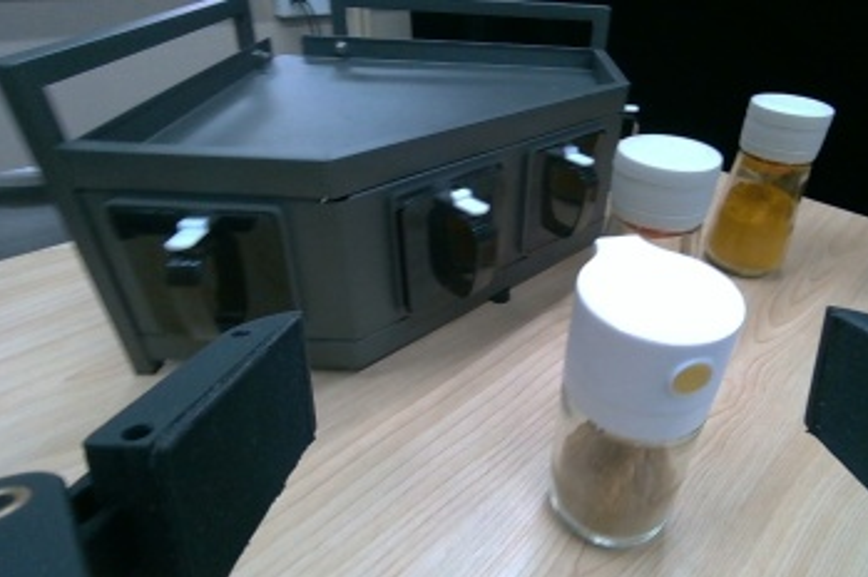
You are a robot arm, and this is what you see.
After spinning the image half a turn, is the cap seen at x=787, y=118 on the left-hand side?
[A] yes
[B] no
A
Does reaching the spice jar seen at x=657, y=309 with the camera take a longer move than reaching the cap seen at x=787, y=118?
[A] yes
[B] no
B
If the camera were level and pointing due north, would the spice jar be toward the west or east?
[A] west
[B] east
B
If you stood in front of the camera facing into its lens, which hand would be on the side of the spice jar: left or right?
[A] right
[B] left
B
